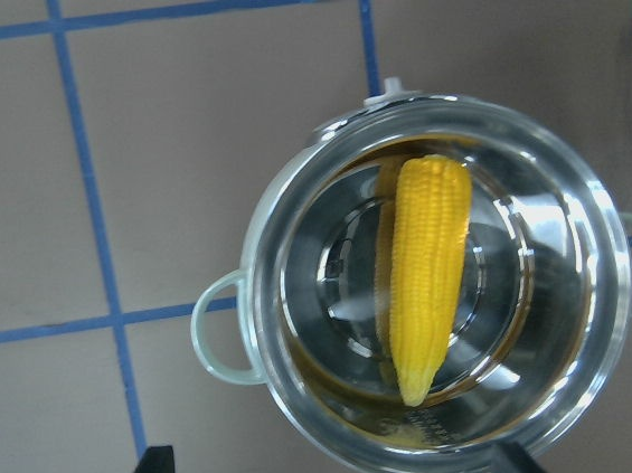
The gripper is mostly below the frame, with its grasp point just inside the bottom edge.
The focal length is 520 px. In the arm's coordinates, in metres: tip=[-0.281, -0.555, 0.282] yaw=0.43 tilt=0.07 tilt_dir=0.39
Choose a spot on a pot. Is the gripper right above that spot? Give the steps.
Pot: at (537, 336)
Spot straight below the gripper: (290, 335)
Gap right in the image ≈ 0.184 m
Gap up in the image ≈ -0.015 m
Image right, in the arm's axes = (cos(yaw), sin(yaw)) = (cos(0.43), sin(0.43)) = (0.909, 0.417)
Image up, in the arm's axes = (-sin(yaw), cos(yaw)) = (-0.417, 0.909)
Move = gap right * image right + gap up * image up = 0.184 * (0.909, 0.417) + (-0.015) * (-0.417, 0.909) = (0.174, 0.063) m
Goal = tip + move = (-0.281, -0.555) + (0.174, 0.063) = (-0.107, -0.492) m
Length of the move = sqrt(0.174^2 + 0.063^2) = 0.185 m
Lined up (within 0.02 m)? 0.185 >= 0.02, so no
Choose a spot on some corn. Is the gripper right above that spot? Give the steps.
Corn: at (433, 198)
Spot straight below the gripper: (290, 335)
Gap right in the image ≈ 0.098 m
Gap up in the image ≈ 0.085 m
Image right, in the arm's axes = (cos(yaw), sin(yaw)) = (cos(0.43), sin(0.43)) = (0.909, 0.417)
Image up, in the arm's axes = (-sin(yaw), cos(yaw)) = (-0.417, 0.909)
Move = gap right * image right + gap up * image up = 0.098 * (0.909, 0.417) + 0.085 * (-0.417, 0.909) = (0.054, 0.118) m
Goal = tip + move = (-0.281, -0.555) + (0.054, 0.118) = (-0.227, -0.437) m
Length of the move = sqrt(0.054^2 + 0.118^2) = 0.130 m
Lined up (within 0.02 m)? 0.130 >= 0.02, so no
